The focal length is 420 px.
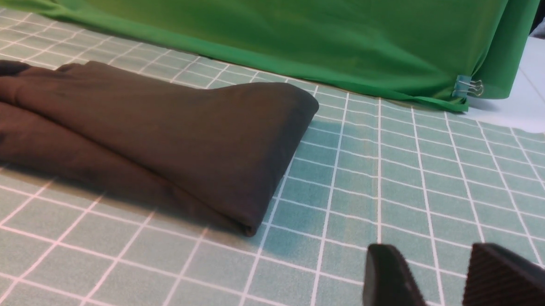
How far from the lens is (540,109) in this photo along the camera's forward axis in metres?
0.611

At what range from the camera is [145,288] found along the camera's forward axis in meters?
0.277

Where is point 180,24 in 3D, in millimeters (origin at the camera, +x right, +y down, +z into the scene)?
(-144, -201, 674)

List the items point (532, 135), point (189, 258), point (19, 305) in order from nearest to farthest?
point (19, 305) < point (189, 258) < point (532, 135)

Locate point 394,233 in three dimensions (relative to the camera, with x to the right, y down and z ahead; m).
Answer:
(0.101, 0.067, 0.345)

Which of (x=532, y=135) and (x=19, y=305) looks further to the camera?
(x=532, y=135)

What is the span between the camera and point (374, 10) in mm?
585

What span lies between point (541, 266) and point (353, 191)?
16.1 cm

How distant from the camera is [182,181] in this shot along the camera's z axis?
321mm

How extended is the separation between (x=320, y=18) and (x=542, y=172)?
34.6 centimetres

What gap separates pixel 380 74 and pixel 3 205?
1.614 ft

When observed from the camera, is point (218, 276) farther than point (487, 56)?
No

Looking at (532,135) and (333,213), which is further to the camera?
(532,135)

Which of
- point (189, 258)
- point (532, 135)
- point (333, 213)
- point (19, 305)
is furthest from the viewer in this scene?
point (532, 135)

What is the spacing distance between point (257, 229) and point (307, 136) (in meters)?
0.175

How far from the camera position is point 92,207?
1.111 ft

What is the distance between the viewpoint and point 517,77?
730 millimetres

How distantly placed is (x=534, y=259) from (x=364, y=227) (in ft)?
0.449

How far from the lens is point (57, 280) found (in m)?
0.276

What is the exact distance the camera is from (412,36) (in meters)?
0.588

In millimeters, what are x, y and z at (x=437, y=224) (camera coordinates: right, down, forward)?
(142, 62, 360)

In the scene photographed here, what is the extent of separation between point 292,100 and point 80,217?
24.0 centimetres

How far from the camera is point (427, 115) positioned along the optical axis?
56.1cm
